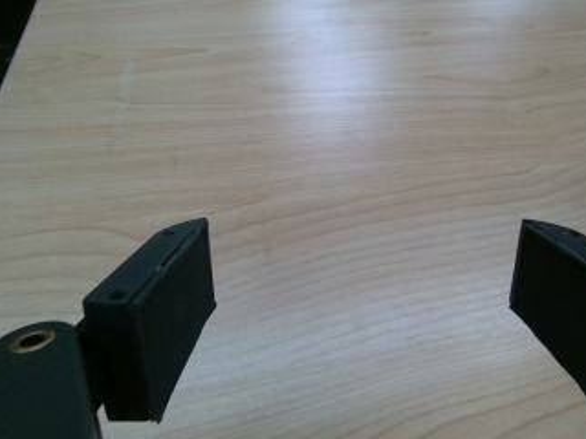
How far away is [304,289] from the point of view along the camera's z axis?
7.04 inches

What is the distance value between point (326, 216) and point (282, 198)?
0.025 m

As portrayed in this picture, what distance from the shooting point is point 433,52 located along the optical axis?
0.293m

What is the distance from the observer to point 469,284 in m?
0.180

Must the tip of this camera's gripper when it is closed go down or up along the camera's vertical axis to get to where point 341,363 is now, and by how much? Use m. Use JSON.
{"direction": "down", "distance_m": 0.052}

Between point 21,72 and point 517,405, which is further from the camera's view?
point 21,72

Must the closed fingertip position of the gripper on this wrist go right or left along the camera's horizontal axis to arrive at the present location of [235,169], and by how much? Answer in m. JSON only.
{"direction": "left", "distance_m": 0.051}

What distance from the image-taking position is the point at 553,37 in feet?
1.016

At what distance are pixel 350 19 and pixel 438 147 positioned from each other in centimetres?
15.4

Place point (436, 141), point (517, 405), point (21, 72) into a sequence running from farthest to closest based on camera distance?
point (21, 72) → point (436, 141) → point (517, 405)

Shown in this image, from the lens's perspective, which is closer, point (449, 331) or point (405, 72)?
point (449, 331)

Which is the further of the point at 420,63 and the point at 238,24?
the point at 238,24

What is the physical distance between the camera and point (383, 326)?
169 mm

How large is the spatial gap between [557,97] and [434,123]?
0.101m

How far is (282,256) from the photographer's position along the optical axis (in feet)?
0.620

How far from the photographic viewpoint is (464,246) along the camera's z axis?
192 mm

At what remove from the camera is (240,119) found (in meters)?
0.246

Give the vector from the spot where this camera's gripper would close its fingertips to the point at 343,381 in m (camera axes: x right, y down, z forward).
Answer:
(0.000, 0.058, 0.045)

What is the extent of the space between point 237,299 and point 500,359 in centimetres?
11.5

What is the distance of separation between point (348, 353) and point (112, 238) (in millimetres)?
122

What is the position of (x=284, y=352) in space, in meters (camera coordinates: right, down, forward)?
(-0.003, 0.054, 0.163)

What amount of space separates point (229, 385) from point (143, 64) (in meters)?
0.223

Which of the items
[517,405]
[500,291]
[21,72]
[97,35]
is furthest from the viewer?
[97,35]

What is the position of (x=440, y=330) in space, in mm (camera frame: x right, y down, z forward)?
(64, 48, 167)

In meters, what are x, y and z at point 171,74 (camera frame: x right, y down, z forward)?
(-0.081, -0.098, 0.272)

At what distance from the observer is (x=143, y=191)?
21.2 centimetres

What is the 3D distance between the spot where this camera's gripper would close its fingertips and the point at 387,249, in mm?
84
